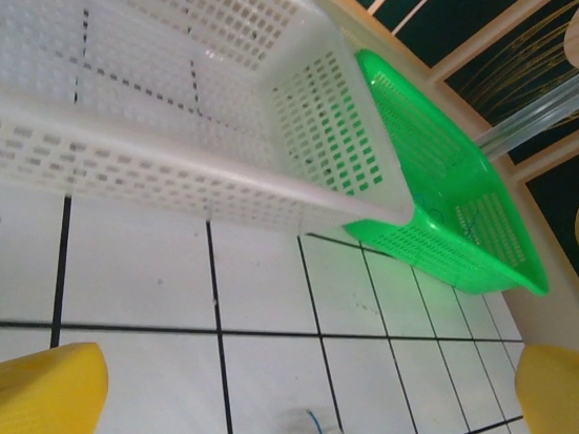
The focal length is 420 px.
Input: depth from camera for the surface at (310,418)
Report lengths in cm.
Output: 29.6 centimetres
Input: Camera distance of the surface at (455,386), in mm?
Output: 453 millimetres
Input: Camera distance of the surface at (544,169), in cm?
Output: 76.6 centimetres
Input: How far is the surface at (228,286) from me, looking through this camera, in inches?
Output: 12.0 inches
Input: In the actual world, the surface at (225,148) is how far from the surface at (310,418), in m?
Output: 0.231 metres
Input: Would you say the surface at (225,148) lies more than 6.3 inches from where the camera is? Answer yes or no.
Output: yes
